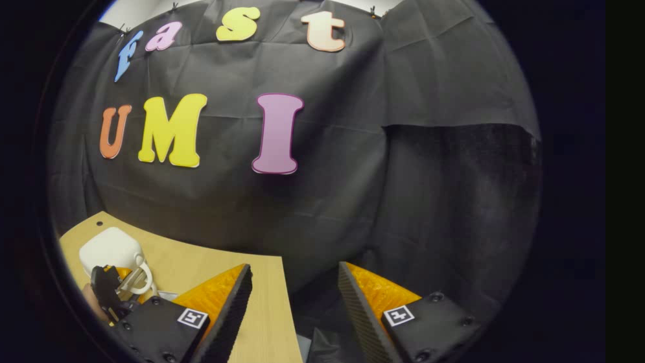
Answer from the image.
(1) Can you see whether the spot at pixel (383, 38) or the spot at pixel (157, 159) is farther from the camera?
a: the spot at pixel (383, 38) b: the spot at pixel (157, 159)
Solution: a
(2) Estimate the distance from the camera to the spot at pixel (310, 88).
a: 1112 millimeters b: 729 millimeters
Solution: b
(3) If I drew a straight line from the spot at pixel (265, 35) to the spot at pixel (277, 31), how long would it be?
a: 58 millimeters b: 27 millimeters c: 125 millimeters
Solution: a
(4) How far is the spot at pixel (277, 31) from where the picture was taken?
a: 323 millimeters b: 668 millimeters
Solution: b
(5) What's the distance to the spot at pixel (161, 207) from the camera position?
a: 665 millimeters b: 1128 millimeters
Solution: a
(6) What's the distance to the spot at pixel (175, 135) from the camera position?
a: 646 millimeters b: 411 millimeters
Solution: a
(7) What's the as-the-crow-flies distance from the spot at pixel (175, 135) to the spot at pixel (310, 88)?
a: 1076 millimeters b: 548 millimeters
Solution: b
